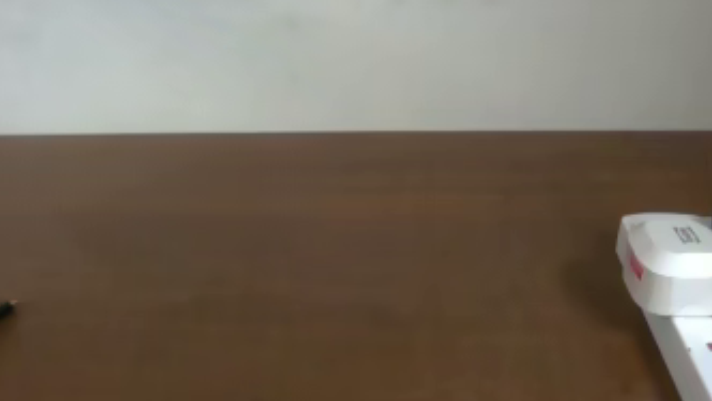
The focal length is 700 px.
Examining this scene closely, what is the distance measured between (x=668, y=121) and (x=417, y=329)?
0.361 meters

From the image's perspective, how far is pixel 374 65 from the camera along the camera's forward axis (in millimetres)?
608

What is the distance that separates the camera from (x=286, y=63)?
2.000ft

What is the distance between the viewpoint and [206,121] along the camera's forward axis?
0.637 meters

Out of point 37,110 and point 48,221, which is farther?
point 37,110

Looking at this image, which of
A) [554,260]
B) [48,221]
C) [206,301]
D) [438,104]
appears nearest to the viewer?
[206,301]

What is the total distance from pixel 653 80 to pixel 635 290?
0.988 feet

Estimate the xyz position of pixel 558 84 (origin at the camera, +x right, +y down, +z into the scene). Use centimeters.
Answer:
(17.3, -9.9, 60.9)

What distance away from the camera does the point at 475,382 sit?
350 mm

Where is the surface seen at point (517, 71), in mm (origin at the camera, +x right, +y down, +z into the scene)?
(138, -110, 606)

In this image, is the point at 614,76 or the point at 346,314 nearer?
the point at 346,314

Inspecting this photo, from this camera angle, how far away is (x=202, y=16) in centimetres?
59.3

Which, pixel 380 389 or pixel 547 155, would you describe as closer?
pixel 380 389

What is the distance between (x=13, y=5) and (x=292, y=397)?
0.454 meters

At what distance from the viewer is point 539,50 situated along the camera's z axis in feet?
1.956

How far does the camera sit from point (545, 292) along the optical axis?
1.364 feet

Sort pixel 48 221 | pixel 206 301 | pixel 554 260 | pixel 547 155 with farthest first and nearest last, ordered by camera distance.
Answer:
pixel 547 155 > pixel 48 221 > pixel 554 260 > pixel 206 301

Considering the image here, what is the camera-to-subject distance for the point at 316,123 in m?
0.634

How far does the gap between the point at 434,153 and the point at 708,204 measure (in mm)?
208

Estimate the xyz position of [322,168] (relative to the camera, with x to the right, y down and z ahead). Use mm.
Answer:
(-28, -26, 571)

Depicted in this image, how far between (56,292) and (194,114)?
0.254m

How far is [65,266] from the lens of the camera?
45.1 centimetres

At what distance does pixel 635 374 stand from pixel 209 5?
1.426 feet
